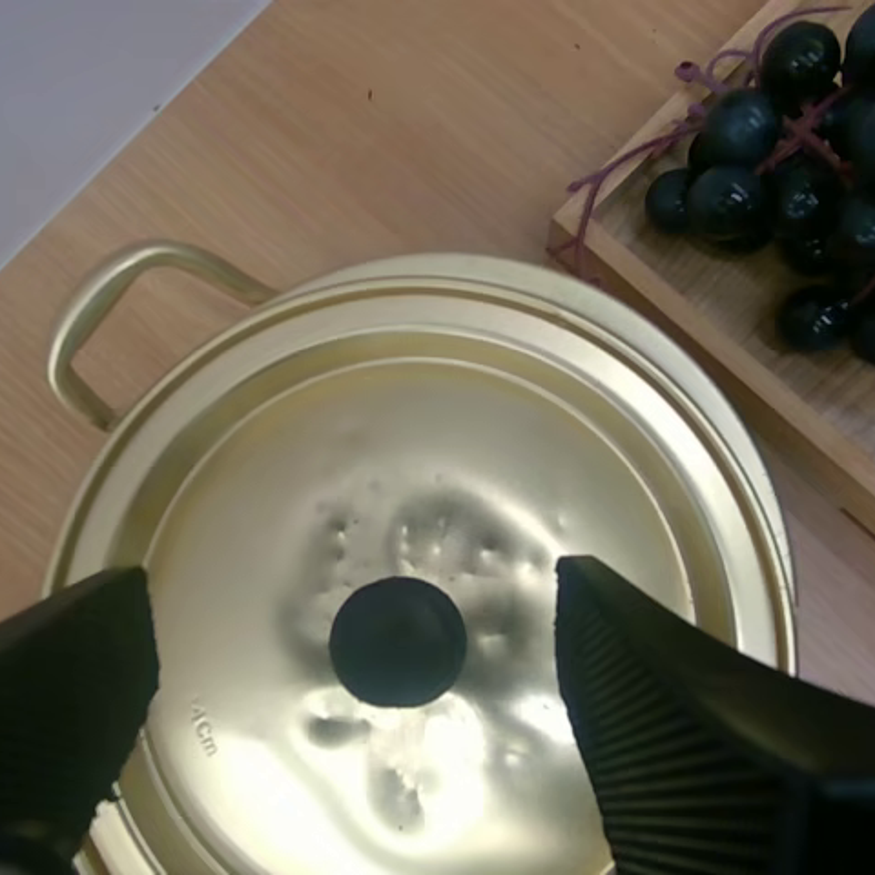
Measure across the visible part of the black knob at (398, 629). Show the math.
Physical span ~ 2.5 cm
Endpoints: (398, 576), (398, 708)
Span in the image = 708 - 576 = 132 px
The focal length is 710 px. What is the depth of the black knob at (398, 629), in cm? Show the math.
Depth = focal length * physical span / span in the image = 710 * 2.5 / 132 = 13.4 cm
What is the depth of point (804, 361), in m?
0.227
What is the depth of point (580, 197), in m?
0.226
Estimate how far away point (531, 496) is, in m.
0.169
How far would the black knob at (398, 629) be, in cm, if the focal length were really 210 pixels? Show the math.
Depth = focal length * physical span / span in the image = 210 * 2.5 / 132 = 4.0 cm
